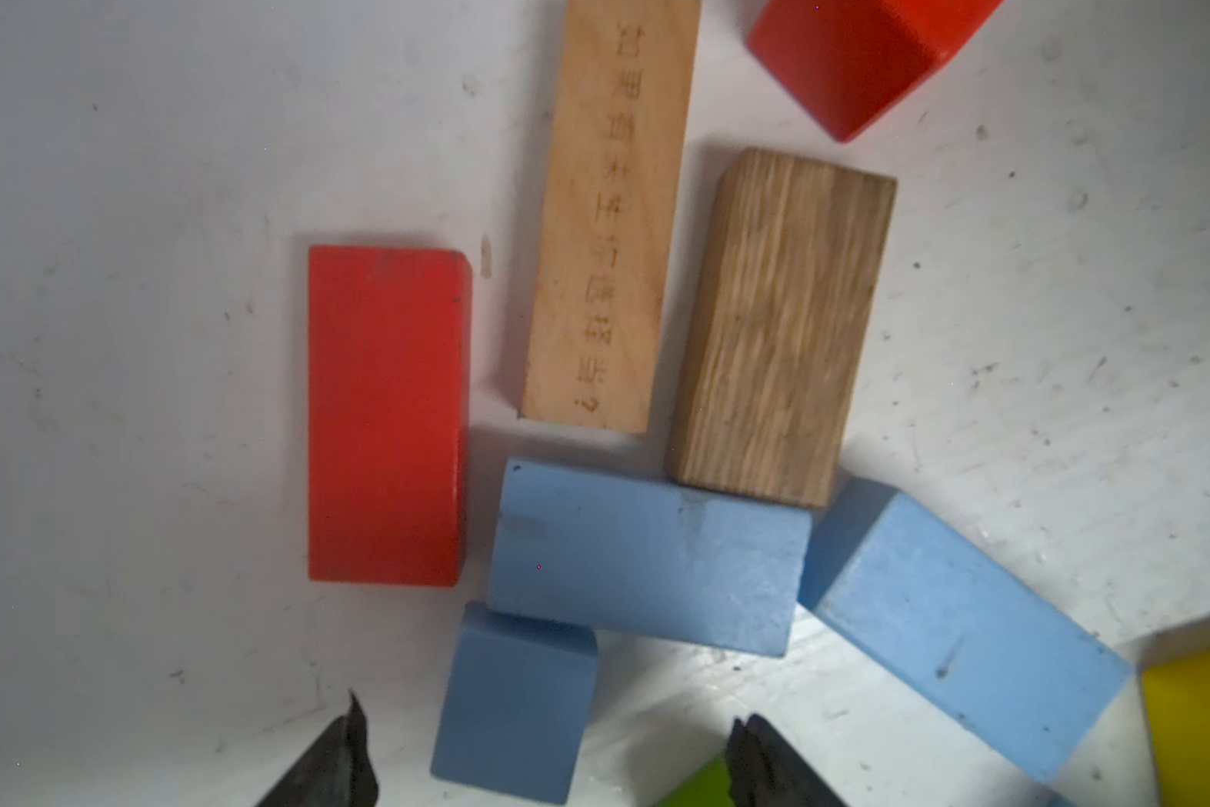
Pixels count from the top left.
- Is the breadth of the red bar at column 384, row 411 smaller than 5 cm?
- Yep.
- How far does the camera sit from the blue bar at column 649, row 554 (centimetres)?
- Close to 10.2 cm.
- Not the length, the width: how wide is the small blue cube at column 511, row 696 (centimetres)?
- My estimate is 2.9 cm.
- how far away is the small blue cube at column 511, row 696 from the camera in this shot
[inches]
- 4.1 in from the camera.
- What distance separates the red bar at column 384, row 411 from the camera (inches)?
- Roughly 3.9 in from the viewpoint.
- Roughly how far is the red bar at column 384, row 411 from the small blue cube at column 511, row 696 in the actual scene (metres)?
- ~0.059 m
